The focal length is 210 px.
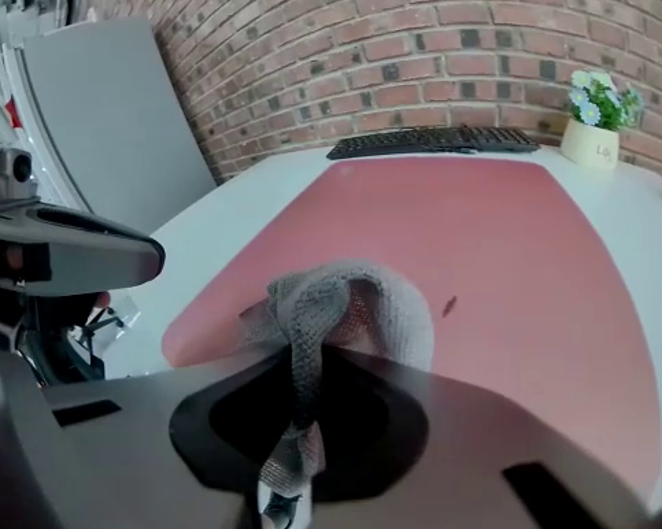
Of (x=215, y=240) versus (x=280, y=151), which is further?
(x=280, y=151)

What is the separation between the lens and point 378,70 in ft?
1.21

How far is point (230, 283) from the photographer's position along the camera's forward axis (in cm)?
20.5

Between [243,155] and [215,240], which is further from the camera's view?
[243,155]

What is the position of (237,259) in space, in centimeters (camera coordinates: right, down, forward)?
(-11.2, -0.4, 23.3)

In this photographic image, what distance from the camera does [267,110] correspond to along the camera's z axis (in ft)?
1.76

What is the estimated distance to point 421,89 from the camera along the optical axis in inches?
14.56

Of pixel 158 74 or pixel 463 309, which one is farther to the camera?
pixel 158 74

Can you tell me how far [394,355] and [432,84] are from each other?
55.8 cm

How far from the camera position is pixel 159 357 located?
14.7 cm

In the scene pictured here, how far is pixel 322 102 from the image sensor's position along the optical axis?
47.1 centimetres

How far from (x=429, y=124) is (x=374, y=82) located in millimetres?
170

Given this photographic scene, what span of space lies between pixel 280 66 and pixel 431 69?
406 millimetres

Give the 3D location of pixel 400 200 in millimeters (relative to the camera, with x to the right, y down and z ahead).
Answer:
(89, -79, 248)

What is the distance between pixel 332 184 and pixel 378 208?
120 mm

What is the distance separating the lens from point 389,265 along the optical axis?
179 millimetres

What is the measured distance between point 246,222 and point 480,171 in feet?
1.22

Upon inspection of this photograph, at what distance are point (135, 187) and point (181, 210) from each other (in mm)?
203

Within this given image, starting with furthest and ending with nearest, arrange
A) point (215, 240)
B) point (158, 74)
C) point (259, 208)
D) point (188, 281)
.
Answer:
point (158, 74) → point (259, 208) → point (215, 240) → point (188, 281)

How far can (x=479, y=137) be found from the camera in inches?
12.49

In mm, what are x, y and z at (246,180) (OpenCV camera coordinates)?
(-224, -222, 489)

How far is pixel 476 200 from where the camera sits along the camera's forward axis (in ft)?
0.71

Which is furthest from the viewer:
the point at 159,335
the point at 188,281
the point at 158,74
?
the point at 158,74
